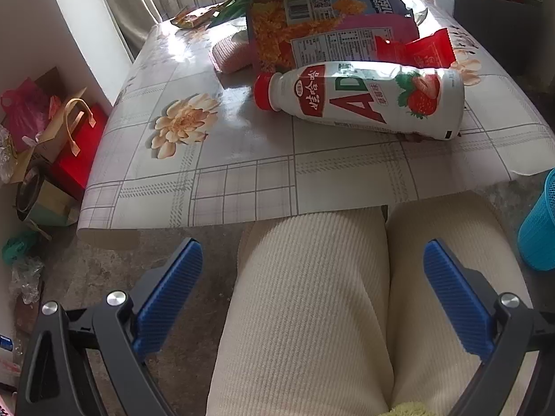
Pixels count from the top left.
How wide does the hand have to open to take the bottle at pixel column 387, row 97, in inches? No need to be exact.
2 in wide.

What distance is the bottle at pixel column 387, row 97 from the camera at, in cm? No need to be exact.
That's 16 cm.

